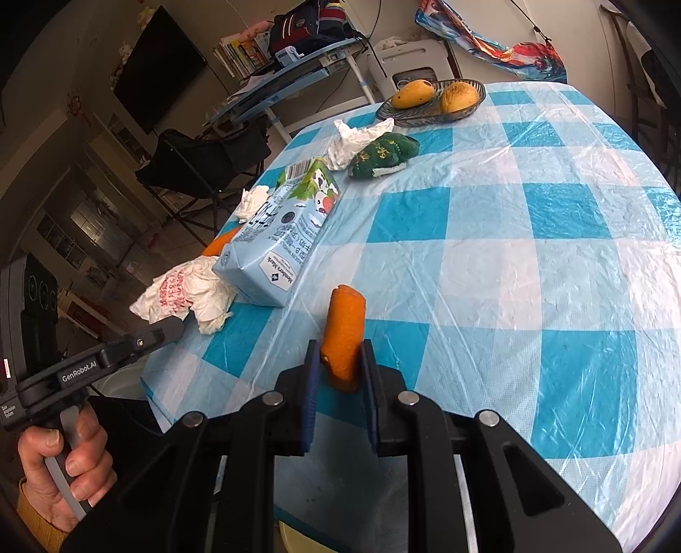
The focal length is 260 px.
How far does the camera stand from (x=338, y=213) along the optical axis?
0.699 ft

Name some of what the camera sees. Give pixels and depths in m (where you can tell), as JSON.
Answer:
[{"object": "table", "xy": [532, 264], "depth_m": 0.108}, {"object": "green plush toy", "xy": [383, 153], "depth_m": 0.202}, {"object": "glass dish", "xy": [430, 117]}]

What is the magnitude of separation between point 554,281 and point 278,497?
172mm

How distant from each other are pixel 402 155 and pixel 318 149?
0.580ft

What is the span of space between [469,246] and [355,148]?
0.162 meters

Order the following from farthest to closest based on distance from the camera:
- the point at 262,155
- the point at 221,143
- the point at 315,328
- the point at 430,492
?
the point at 262,155 → the point at 221,143 → the point at 315,328 → the point at 430,492

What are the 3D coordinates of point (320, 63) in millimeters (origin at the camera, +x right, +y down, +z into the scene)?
(-76, -862, 739)

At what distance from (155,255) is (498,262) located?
3093 millimetres

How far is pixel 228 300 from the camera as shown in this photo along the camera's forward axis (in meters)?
0.197

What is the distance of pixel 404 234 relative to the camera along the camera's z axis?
16.4cm

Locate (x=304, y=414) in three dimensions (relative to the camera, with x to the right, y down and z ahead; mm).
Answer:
(-11, 38, 71)

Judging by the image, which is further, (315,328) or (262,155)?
(262,155)

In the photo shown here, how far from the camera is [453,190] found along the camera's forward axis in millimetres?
167

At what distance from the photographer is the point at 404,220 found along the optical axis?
0.564 feet

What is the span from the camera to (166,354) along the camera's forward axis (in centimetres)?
21.3

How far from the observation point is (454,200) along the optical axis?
16.1cm

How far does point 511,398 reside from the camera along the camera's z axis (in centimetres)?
8.1

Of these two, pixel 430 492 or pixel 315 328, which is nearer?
pixel 430 492
